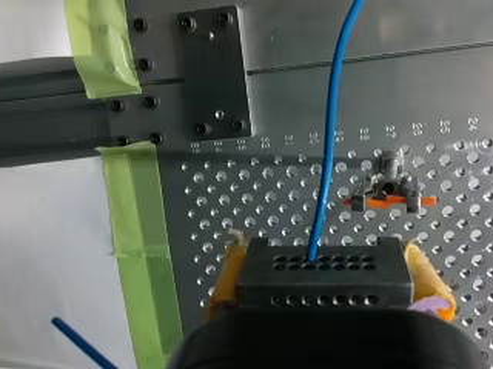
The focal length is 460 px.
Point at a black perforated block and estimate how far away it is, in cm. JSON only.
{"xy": [324, 277], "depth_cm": 10.6}
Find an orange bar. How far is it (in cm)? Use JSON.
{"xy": [389, 202], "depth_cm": 20.6}
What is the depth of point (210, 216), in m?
0.390
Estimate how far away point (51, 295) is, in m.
0.430
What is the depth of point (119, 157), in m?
0.394
